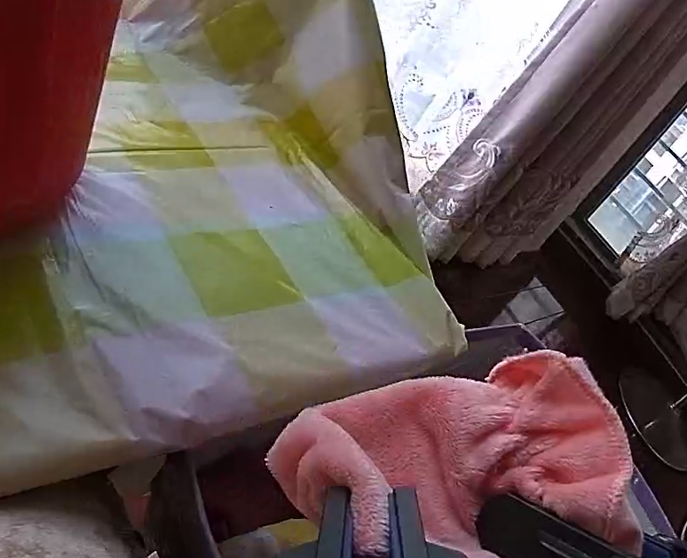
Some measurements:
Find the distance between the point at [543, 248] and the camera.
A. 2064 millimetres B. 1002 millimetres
A.
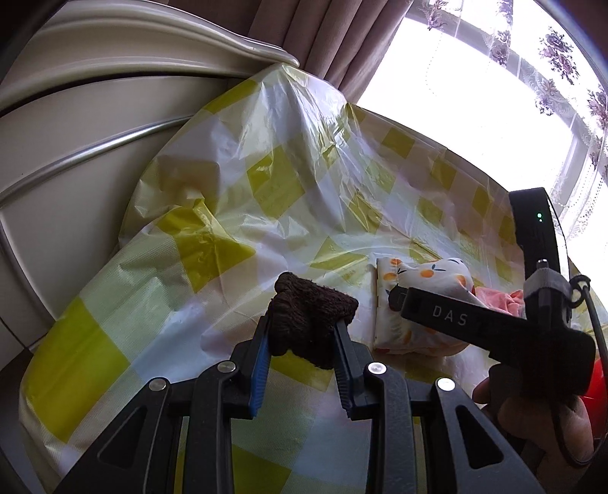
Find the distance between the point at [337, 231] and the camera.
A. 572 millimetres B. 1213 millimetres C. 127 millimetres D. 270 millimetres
D.
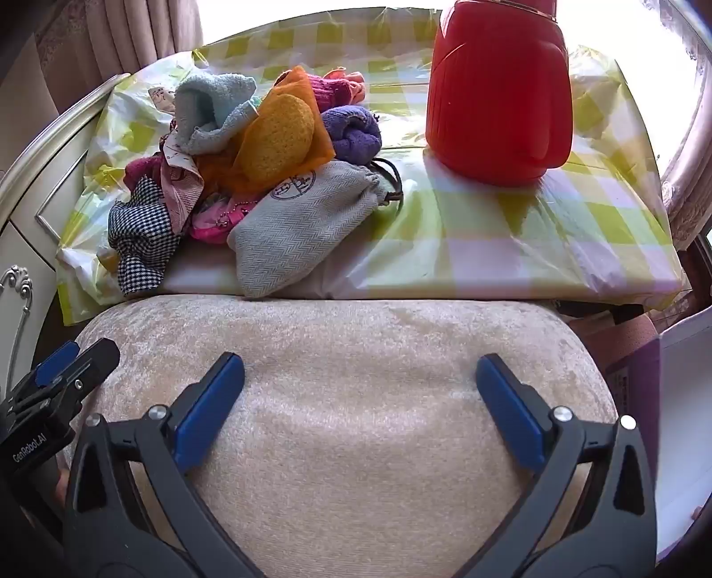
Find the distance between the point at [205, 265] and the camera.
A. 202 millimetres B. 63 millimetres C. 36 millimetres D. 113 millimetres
A.
